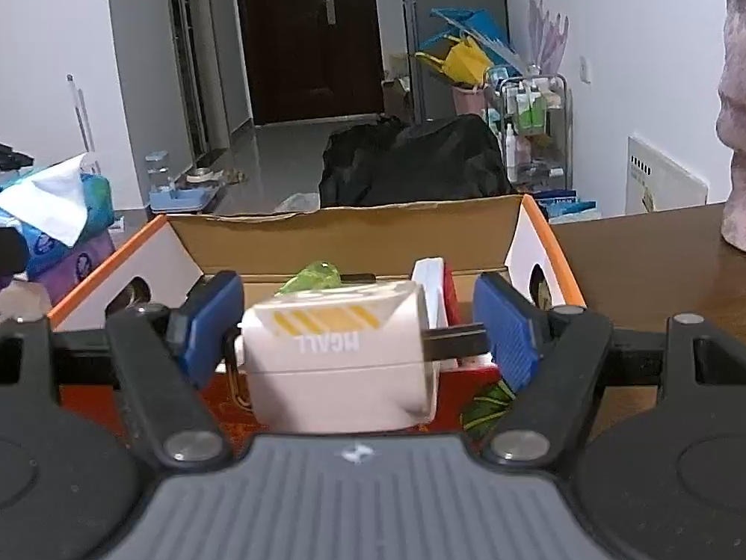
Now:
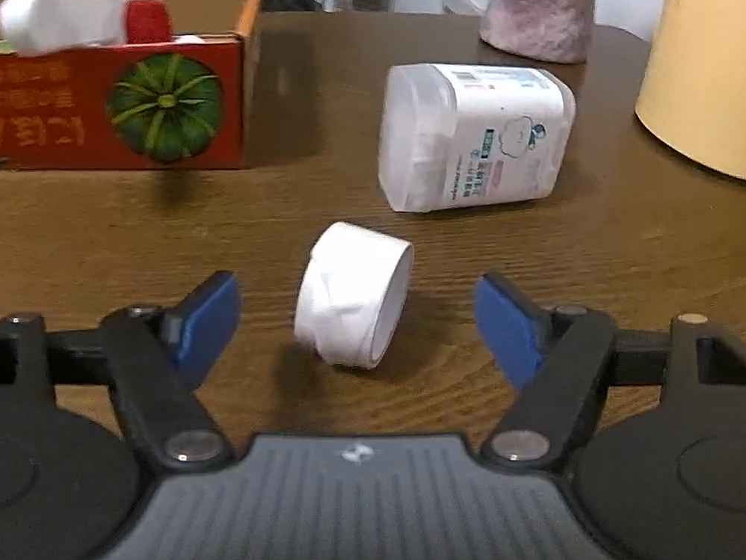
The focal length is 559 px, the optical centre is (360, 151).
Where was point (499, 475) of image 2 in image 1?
on the gripper
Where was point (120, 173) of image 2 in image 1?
hidden
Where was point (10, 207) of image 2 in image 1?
hidden
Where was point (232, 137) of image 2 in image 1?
hidden
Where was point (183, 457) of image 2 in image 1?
on the gripper
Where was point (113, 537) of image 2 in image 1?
on the gripper
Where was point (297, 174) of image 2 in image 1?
hidden
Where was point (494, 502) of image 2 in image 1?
on the gripper
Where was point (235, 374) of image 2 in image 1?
out of view
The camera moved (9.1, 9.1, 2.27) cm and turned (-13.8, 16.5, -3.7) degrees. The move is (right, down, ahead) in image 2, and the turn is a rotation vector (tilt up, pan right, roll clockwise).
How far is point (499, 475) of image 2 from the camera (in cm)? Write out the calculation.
Match in image 1: it moves with the camera, so can't triangulate
Estimated depth ≈ 5.1 cm
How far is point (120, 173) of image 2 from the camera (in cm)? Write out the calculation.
Match in image 1: hidden, so can't triangulate
Estimated depth ≈ 27.6 cm
